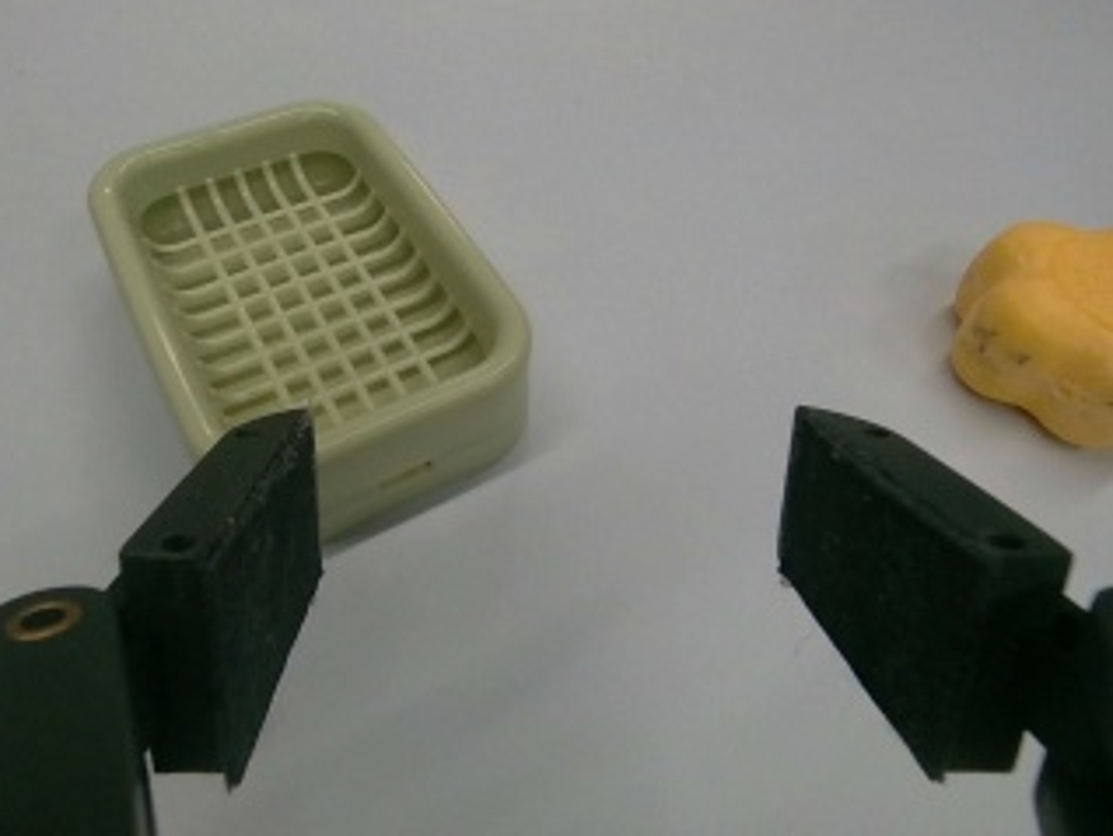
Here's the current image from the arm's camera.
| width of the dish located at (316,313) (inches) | 3 |
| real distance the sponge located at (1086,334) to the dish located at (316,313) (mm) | 195 |
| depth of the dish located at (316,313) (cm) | 20 |
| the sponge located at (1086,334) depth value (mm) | 188 |
